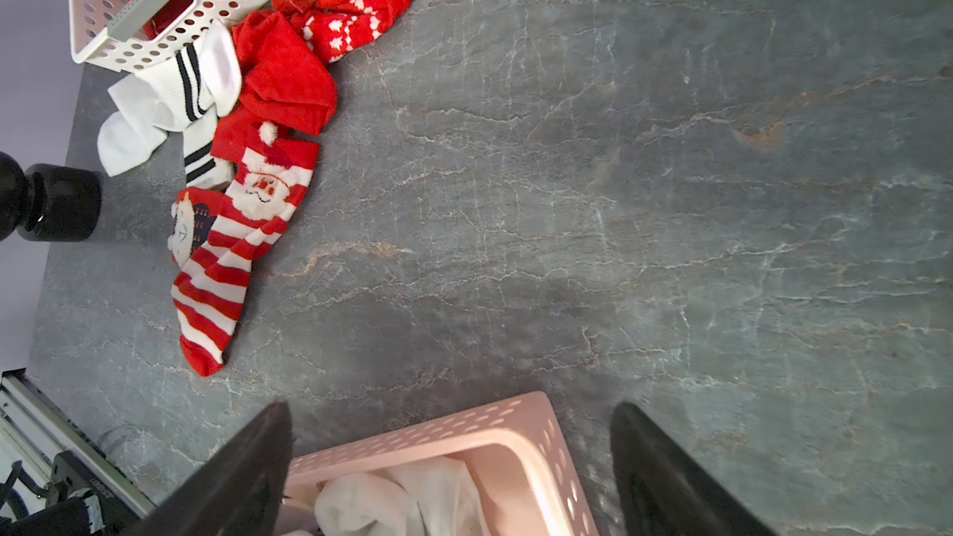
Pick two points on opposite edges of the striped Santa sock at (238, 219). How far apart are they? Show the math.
Real size ~ 22.3 cm
Endpoints: (184, 353), (276, 126)
Size in the image = sqrt((276 - 184)**2 + (353 - 126)**2) = 245 px
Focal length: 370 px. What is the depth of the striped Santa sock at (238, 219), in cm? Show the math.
Distance = focal length * real size / size in the image = 370 * 22.3 / 245 = 33.7 cm
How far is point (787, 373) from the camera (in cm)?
18.2
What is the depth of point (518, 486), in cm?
22.6
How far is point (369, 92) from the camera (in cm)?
30.5
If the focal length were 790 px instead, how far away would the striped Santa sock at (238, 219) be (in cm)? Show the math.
Distance = focal length * real size / size in the image = 790 * 22.3 / 245 = 71.9 cm
